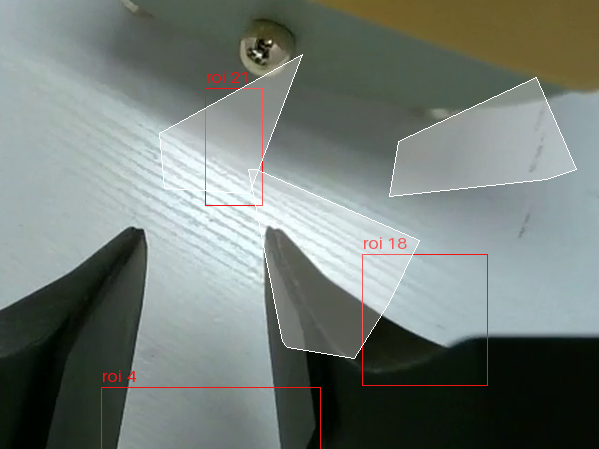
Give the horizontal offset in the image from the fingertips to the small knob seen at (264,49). 2.0 centimeters right, more or less.
